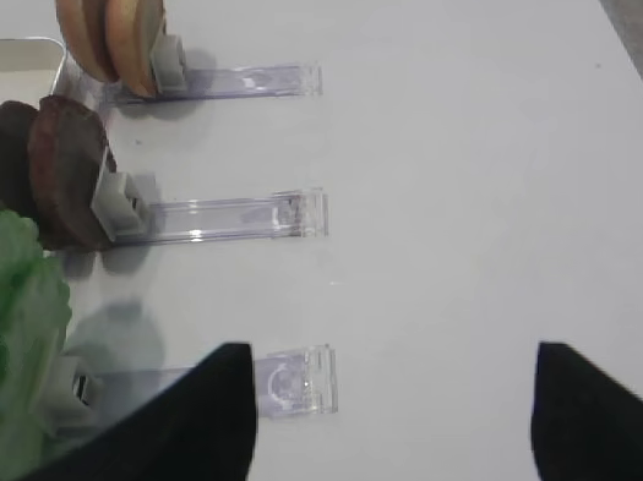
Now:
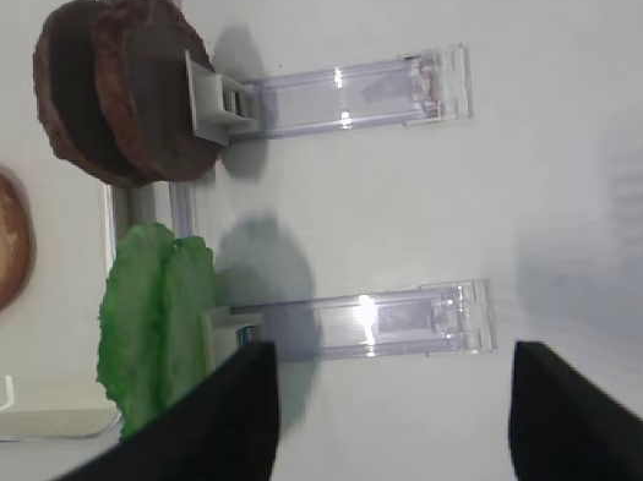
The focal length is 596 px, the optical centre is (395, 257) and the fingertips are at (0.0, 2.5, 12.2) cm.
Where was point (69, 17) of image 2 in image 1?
[9, 112]
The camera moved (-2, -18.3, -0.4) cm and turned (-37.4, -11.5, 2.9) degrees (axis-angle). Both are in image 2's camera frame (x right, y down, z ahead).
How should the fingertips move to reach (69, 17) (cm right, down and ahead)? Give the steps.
Same point in image 1: (9, 112)
Lens distortion: small
Corrected for the turn = (9, 112) rotated by (37.4, 11.5, -2.9) degrees = (10, -379)
Disparity in y = -379 - 17 = -396 px
Pixels from centre = -379 - 257 = -636 px
Depth = (focal length * move down - pixels from centre * move ahead) / disparity = (596 * (-18.3) - (-636) * (-0.4)) / (-396) = (-10906.8 - 254.4) / (-396) = -11161.2 / (-396) = 28.2 cm
Right of the camera ~ -15.2 cm
Down from the camera ~ -11.3 cm
From the fingertips = (right, down, depth) - fingertips = (-15.2, -11.3, 28.2) - (0.0, 2.5, 12.2) = (-15.2, -13.8, 16.0) cm
Between the fingers? no
